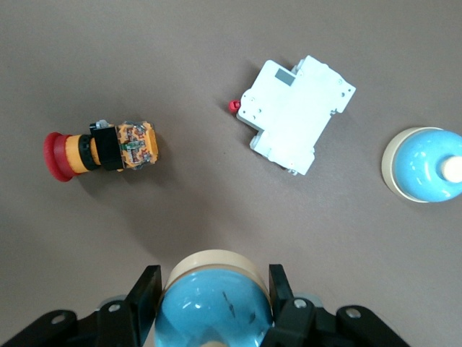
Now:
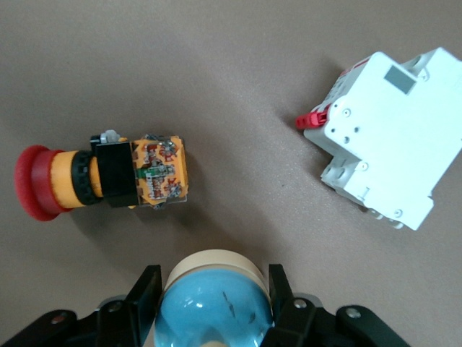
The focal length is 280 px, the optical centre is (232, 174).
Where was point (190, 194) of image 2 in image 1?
[159, 159]
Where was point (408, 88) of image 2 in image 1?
[290, 82]
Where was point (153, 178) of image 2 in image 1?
[131, 149]
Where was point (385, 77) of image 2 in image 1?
[275, 76]
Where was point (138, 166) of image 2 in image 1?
[122, 142]
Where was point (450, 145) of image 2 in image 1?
[322, 118]
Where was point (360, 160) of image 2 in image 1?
[263, 130]
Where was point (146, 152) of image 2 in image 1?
[126, 133]
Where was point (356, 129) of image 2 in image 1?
[260, 110]
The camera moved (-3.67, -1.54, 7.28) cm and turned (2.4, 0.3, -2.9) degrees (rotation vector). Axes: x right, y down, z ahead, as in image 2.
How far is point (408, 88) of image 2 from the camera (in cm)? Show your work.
In image 1: (290, 82)
Lens distortion: small
With the camera's turn undone = (290, 82) rotated by (-2.4, -0.3, 2.9) degrees = (292, 98)
Shift in x = 292 - 408 = -116 px
Pixels from centre = 292 - 232 = 60 px
Depth = (focal length · move right - pixels from centre · move ahead) / shift = (280 · (-3.67) - 60 · 7.28) / (-116) = (-1027.6 - 436.8) / (-116) = -1464.4 / (-116) = 12.6 cm
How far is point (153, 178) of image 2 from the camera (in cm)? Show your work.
In image 1: (131, 149)
Lens distortion: small
With the camera's turn undone = (131, 149) rotated by (-2.4, -0.3, 2.9) degrees = (131, 156)
Shift in x = 131 - 153 = -22 px
Pixels from centre = 131 - 232 = -101 px
Depth = (focal length · move right - pixels from centre · move ahead) / shift = (280 · (-3.67) - (-101) · 7.28) / (-22) = (-1027.6 - (-735.28)) / (-22) = -292.32 / (-22) = 13.3 cm
